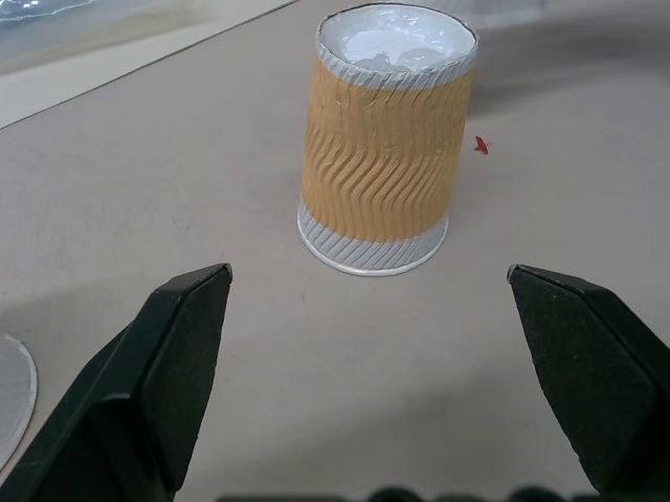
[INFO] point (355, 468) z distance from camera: 130 millimeters
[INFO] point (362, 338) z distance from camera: 162 millimeters
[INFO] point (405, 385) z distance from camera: 149 millimeters
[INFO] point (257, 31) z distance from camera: 322 millimeters
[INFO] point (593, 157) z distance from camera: 234 millimeters
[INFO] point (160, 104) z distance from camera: 259 millimeters
